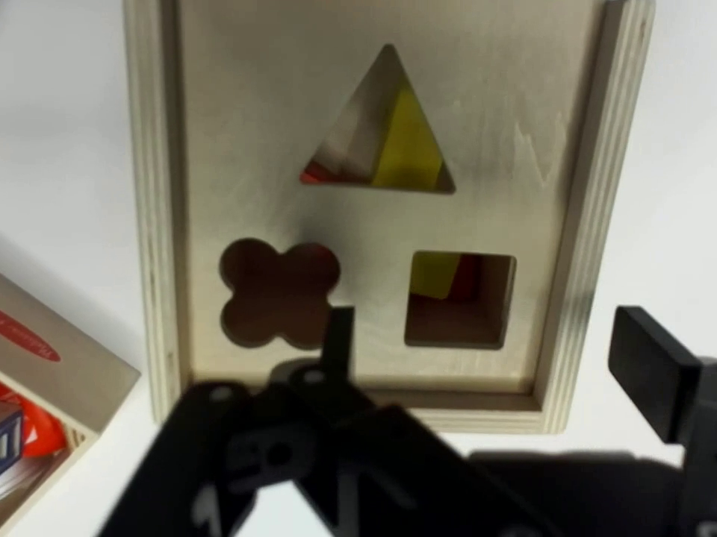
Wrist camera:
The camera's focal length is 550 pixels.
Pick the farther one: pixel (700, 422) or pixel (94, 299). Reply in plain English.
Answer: From the camera's viewpoint, the farther of pixel (700, 422) and pixel (94, 299) is pixel (94, 299).
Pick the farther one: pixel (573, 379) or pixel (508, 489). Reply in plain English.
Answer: From the camera's viewpoint, the farther of pixel (573, 379) and pixel (508, 489) is pixel (573, 379).
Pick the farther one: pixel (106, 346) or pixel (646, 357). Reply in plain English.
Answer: From the camera's viewpoint, the farther of pixel (106, 346) and pixel (646, 357) is pixel (106, 346).
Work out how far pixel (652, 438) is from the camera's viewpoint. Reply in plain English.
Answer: Pixel (652, 438) sits 0.370 meters from the camera.
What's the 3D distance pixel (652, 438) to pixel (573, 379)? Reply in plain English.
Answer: Going straight from pixel (652, 438) to pixel (573, 379) covers 0.238 meters.
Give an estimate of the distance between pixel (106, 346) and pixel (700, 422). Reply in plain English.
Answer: The straight-line distance between pixel (106, 346) and pixel (700, 422) is 0.318 meters.
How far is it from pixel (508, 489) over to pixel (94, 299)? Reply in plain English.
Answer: A string stretched from pixel (508, 489) to pixel (94, 299) would measure 0.299 meters.
